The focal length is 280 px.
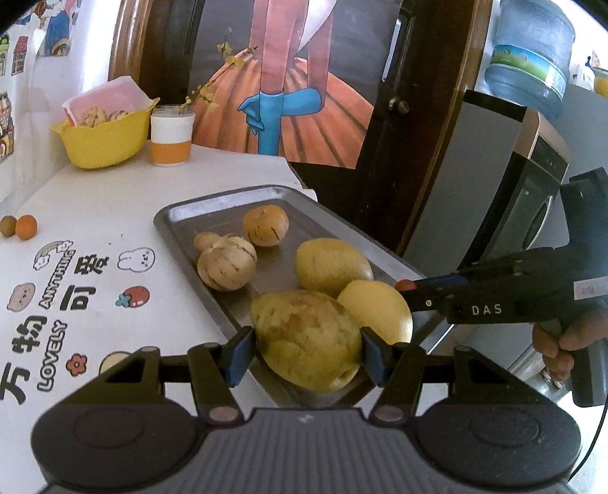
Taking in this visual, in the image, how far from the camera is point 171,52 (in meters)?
0.561

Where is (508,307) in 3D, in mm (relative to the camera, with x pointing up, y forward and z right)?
(-26, 131, 117)

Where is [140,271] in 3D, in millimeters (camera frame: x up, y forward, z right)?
(-8, 231, -156)

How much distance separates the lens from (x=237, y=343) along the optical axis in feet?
0.373

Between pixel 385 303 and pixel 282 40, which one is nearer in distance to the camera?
pixel 385 303

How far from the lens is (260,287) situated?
249mm

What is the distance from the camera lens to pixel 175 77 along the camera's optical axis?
61.4cm

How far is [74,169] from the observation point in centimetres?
37.9

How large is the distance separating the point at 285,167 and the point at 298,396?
48.2cm

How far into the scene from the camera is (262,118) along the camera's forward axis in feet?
2.540

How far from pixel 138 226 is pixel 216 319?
182 mm

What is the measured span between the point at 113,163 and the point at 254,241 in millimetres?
347

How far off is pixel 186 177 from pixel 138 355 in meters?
0.410

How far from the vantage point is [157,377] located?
7.3cm

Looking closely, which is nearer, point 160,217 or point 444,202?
point 160,217

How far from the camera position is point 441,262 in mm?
782

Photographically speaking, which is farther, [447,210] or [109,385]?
[447,210]

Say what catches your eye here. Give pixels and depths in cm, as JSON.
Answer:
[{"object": "metal tray", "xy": [182, 216], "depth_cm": 31.5}, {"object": "large yellow fruit", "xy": [307, 338], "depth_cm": 12.4}]
